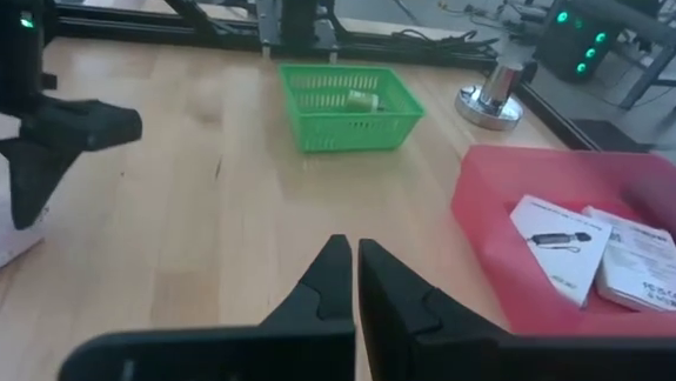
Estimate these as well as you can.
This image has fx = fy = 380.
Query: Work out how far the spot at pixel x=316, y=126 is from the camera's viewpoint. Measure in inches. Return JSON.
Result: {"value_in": 15.8}
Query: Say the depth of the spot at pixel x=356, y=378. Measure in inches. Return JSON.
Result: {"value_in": 10.2}
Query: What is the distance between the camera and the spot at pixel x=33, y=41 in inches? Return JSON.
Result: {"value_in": 8.9}
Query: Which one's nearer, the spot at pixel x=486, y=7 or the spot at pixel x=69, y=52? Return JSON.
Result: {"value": "spot at pixel x=69, y=52"}
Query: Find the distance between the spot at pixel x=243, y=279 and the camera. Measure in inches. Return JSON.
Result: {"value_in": 11.7}
